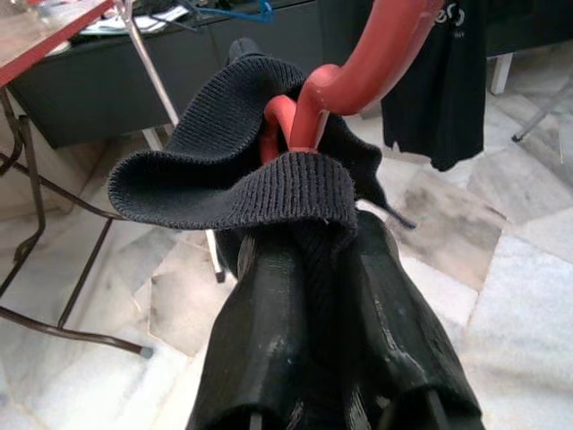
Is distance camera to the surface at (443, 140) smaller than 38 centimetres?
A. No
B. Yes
A
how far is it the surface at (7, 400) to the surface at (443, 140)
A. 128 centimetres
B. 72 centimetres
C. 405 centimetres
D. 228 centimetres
A
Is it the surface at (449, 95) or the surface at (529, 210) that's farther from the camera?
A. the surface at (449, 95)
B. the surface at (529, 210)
B
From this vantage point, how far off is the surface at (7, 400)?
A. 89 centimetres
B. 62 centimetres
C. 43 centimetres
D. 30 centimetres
A
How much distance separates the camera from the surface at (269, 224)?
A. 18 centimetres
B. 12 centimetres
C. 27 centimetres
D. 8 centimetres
D
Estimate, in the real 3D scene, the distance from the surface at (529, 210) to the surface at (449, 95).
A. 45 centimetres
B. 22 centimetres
A
